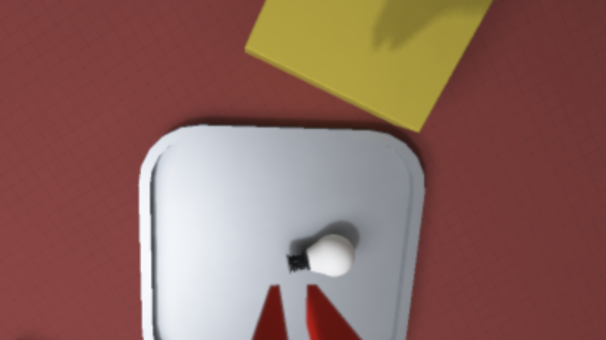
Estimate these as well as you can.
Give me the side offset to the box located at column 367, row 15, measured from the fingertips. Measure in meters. Just about 0.050 m to the right.
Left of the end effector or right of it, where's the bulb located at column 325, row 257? Pretty sure it's right.
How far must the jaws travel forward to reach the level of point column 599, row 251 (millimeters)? About 204 mm, forward only.
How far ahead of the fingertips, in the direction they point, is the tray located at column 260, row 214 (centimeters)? 19.8 cm or so.
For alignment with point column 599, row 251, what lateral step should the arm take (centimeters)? Something like 23.0 cm to the right.
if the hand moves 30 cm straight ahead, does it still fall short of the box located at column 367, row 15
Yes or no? No
